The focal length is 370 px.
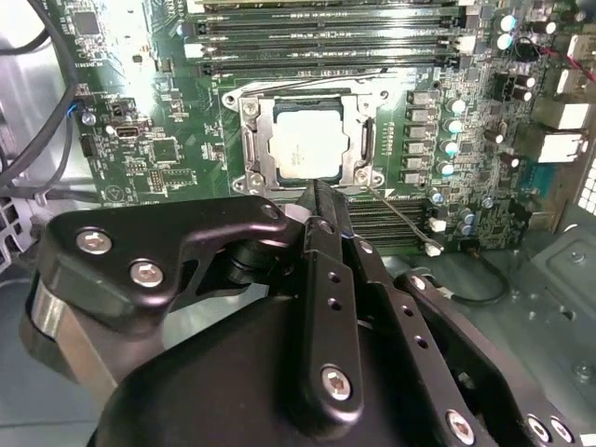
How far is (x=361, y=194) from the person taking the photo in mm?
262

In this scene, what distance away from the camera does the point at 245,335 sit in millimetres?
73

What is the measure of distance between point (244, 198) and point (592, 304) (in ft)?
0.648

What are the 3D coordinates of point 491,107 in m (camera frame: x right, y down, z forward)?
(0.126, -0.074, 0.237)

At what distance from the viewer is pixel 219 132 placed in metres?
0.237

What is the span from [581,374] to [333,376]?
0.194 meters

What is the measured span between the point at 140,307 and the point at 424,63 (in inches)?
8.57

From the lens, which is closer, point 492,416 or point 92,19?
point 492,416

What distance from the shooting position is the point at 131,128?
224mm

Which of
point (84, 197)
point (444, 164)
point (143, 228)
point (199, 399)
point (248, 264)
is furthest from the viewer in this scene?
point (84, 197)

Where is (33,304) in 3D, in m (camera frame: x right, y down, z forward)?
(-0.053, 0.017, 0.073)

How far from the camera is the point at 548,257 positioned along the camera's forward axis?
22.6 cm

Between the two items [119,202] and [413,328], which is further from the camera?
[119,202]

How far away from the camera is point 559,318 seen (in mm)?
209

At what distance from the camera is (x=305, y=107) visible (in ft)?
0.746

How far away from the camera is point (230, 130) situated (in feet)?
0.776

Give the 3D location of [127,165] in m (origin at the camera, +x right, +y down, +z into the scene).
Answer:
(-0.113, -0.038, 0.245)

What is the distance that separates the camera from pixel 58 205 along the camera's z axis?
273mm

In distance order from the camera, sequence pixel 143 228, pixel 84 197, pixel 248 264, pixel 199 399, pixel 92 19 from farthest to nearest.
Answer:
pixel 84 197, pixel 92 19, pixel 248 264, pixel 143 228, pixel 199 399

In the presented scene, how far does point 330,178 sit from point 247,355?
19.1 cm

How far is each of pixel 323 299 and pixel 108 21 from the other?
21.0 centimetres

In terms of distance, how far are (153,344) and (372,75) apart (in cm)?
20.5

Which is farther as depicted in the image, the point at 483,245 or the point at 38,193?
the point at 483,245
